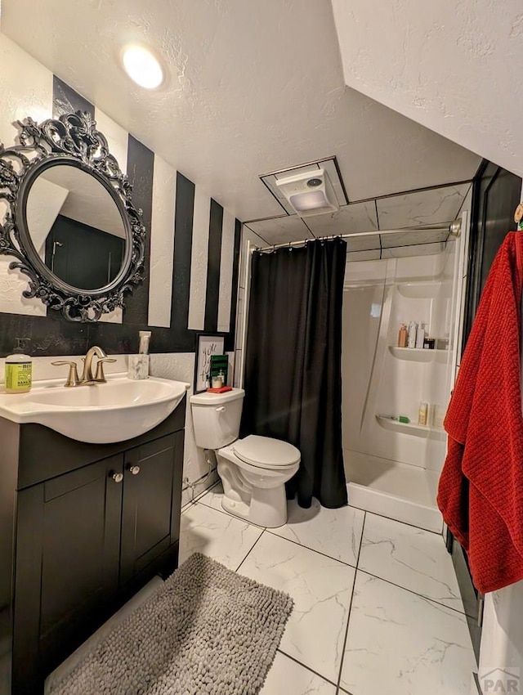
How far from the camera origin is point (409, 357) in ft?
7.82

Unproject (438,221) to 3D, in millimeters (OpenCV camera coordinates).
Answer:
(1242, -886, 1826)

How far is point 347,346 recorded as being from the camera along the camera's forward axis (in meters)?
2.62

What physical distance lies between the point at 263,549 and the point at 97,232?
178 cm

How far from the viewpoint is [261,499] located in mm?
1580

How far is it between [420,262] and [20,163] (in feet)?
8.71

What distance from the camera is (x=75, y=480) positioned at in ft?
2.62

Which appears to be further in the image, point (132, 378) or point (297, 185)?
point (297, 185)

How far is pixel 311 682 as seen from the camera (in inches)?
33.5

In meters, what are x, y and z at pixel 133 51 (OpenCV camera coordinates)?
(-0.44, -1.01, 0.89)

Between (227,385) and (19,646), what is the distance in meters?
1.49

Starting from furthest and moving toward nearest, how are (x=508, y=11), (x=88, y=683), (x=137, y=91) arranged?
(x=137, y=91), (x=88, y=683), (x=508, y=11)

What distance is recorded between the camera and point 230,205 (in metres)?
1.85

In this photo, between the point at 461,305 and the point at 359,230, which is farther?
the point at 359,230

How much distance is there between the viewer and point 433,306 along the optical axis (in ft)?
7.57

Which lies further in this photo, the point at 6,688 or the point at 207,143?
the point at 207,143

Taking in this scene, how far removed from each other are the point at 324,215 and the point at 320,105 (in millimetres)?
853

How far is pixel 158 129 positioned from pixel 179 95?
0.23m

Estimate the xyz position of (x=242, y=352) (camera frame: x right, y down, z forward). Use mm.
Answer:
(-162, 45, 2188)

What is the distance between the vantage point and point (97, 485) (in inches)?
33.9

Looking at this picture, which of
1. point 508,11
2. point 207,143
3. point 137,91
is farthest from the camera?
point 207,143

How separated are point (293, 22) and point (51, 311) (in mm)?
1268

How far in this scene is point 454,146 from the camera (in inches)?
45.7
